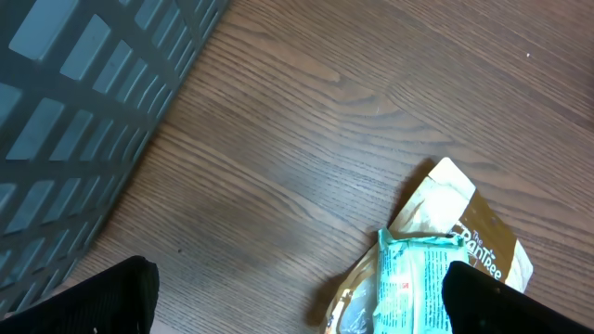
the point at 133,141 depth (from camera) (cm): 22.9
the point at 260,58 distance to camera (cm): 28.6
more distant of the point at 132,141 / the point at 306,147: point at 306,147
sensor-to-point at 225,153 distance (cm): 28.1
point-to-point distance the point at 260,58–the point at 133,141 (cm): 13.6
depth at the point at 227,312 (cm): 27.9
viewer distance to the point at 243,276 (cm): 28.1
